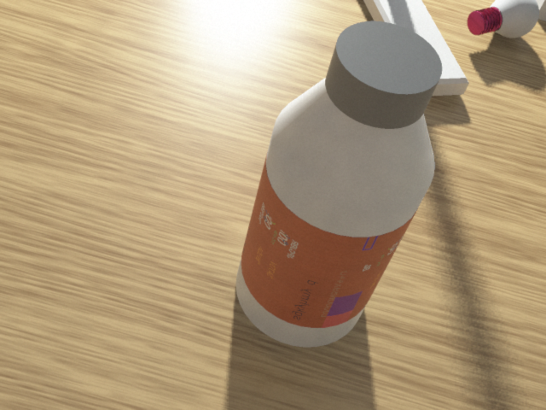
- What's the camera depth reading for the bottle at 339,186, in inches? Answer in a sentence.
- In this image, the depth of the bottle at 339,186 is roughly 8.1 inches.
- Pick the farther one: the spot at 186,105 or the bulb at 505,18. Answer in a sentence.
- When the spot at 186,105 and the bulb at 505,18 are compared by camera distance, the farther is the bulb at 505,18.
- Would you say the spot at 308,258 is behind the spot at 421,226, depth-wise, from the camera's view? Return a boolean.
- false
- What is the Euclidean distance between the bulb at 505,18 and the bottle at 339,186, in inches? Answer in a sentence.
- Measured point to point, the bulb at 505,18 and the bottle at 339,186 are 9.7 inches apart.
- How far away does the spot at 129,353 sit from the point where this was shot, in inches? Answer in a sentence.
- The camera is separated from the spot at 129,353 by 10.2 inches.
- What depth does the camera see the spot at 301,68 at, in inches? Answer in a sentence.
- The range from the camera to the spot at 301,68 is 14.7 inches.
